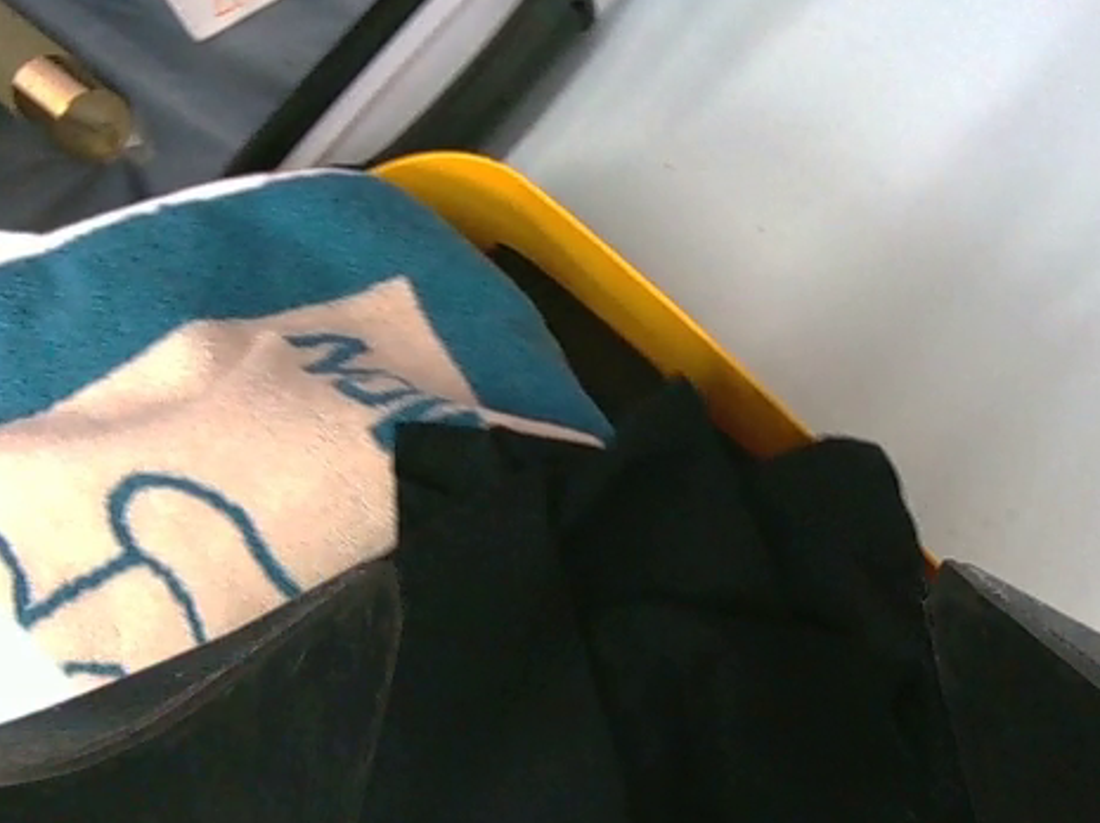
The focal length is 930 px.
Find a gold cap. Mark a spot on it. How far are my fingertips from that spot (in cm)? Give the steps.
Where the fingertips would meet: at (663, 582), depth ~ 14.9 cm
Gold cap: at (62, 98), depth ~ 48.1 cm
Forward = object depth - fingertip depth = 48.1 - 14.9 = 33.2 cm
Right of the fingertips ~ -31.9 cm
Down from the fingertips ~ -21.6 cm
Total distance = sqrt(forward**2 + right**2 + down**2) = sqrt(33.2**2 + (-31.9)**2 + (-21.6)**2) = 50.9 cm
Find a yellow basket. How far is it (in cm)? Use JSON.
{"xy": [483, 197], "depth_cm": 34.4}
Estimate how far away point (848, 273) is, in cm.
42.3
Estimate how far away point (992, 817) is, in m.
0.122
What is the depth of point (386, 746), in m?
0.219
